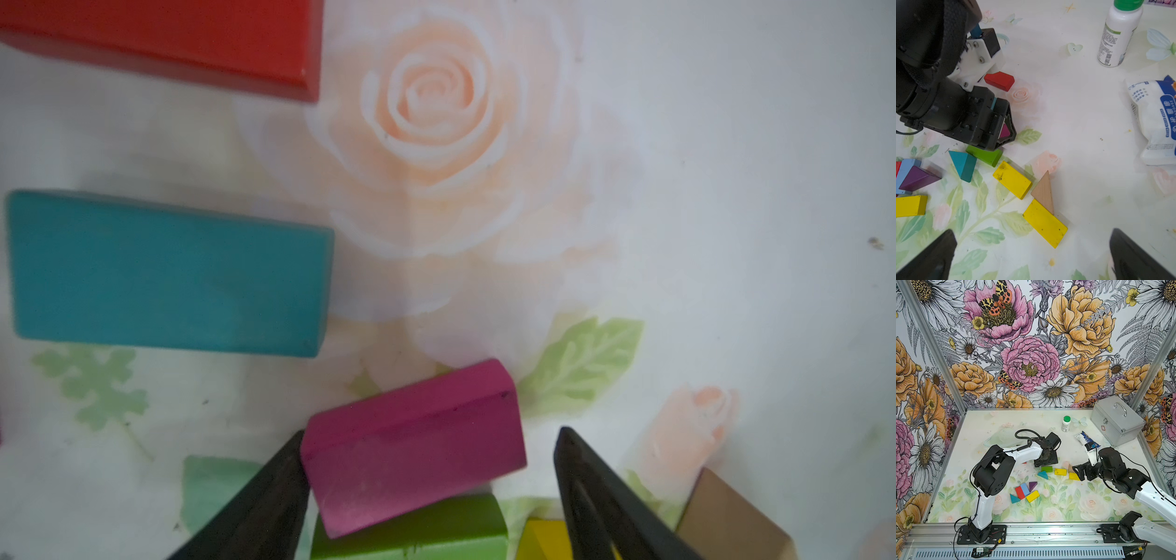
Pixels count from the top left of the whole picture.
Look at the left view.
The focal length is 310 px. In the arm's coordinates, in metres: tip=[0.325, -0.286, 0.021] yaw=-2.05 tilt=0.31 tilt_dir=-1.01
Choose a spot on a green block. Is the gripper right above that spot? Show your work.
Green block: at (411, 529)
Spot straight below the gripper: (438, 448)
Error right in the picture ≈ -0.009 m
Error up in the picture ≈ -0.026 m
Picture right, in the arm's axes = (cos(yaw), sin(yaw)) = (cos(-2.05), sin(-2.05)) = (-0.461, -0.887)
Picture up, in the arm's axes = (-sin(yaw), cos(yaw)) = (0.887, -0.461)
Move = error right · picture right + error up · picture up = -0.009 · (-0.461, -0.887) + (-0.026) · (0.887, -0.461) = (-0.019, 0.020) m
Goal = tip + move = (0.325, -0.286) + (-0.019, 0.020) = (0.306, -0.266) m
Distance to move = √((-0.019)² + 0.020²) = 0.028 m
Lined up (within 0.02 m)? 0.028 ≥ 0.02, so no
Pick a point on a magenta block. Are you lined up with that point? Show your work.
Magenta block: at (411, 451)
Spot straight below the gripper: (438, 448)
Error right in the picture ≈ -0.008 m
Error up in the picture ≈ 0.005 m
Picture right, in the arm's axes = (cos(yaw), sin(yaw)) = (cos(-2.05), sin(-2.05)) = (-0.461, -0.887)
Picture up, in the arm's axes = (-sin(yaw), cos(yaw)) = (0.887, -0.461)
Move = error right · picture right + error up · picture up = -0.008 · (-0.461, -0.887) + 0.005 · (0.887, -0.461) = (0.008, 0.005) m
Goal = tip + move = (0.325, -0.286) + (0.008, 0.005) = (0.333, -0.281) m
Distance to move = √(0.008² + 0.005²) = 0.009 m
Lined up (within 0.02 m)? 0.009 < 0.02, so yes
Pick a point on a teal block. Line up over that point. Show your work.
Teal block: at (169, 275)
Spot straight below the gripper: (438, 448)
Error right in the picture ≈ -0.062 m
Error up in the picture ≈ 0.054 m
Picture right, in the arm's axes = (cos(yaw), sin(yaw)) = (cos(-2.05), sin(-2.05)) = (-0.461, -0.887)
Picture up, in the arm's axes = (-sin(yaw), cos(yaw)) = (0.887, -0.461)
Move = error right · picture right + error up · picture up = -0.062 · (-0.461, -0.887) + 0.054 · (0.887, -0.461) = (0.076, 0.030) m
Goal = tip + move = (0.325, -0.286) + (0.076, 0.030) = (0.401, -0.256) m
Distance to move = √(0.076² + 0.030²) = 0.082 m
Already lined up (within 0.02 m)? 0.082 ≥ 0.02, so no
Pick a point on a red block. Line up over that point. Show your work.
Red block: at (193, 43)
Spot straight below the gripper: (438, 448)
Error right in the picture ≈ -0.050 m
Error up in the picture ≈ 0.099 m
Picture right, in the arm's axes = (cos(yaw), sin(yaw)) = (cos(-2.05), sin(-2.05)) = (-0.461, -0.887)
Picture up, in the arm's axes = (-sin(yaw), cos(yaw)) = (0.887, -0.461)
Move = error right · picture right + error up · picture up = -0.050 · (-0.461, -0.887) + 0.099 · (0.887, -0.461) = (0.111, -0.001) m
Goal = tip + move = (0.325, -0.286) + (0.111, -0.001) = (0.436, -0.287) m
Distance to move = √(0.111² + (-0.001)²) = 0.111 m
Already lined up (within 0.02 m)? 0.111 ≥ 0.02, so no
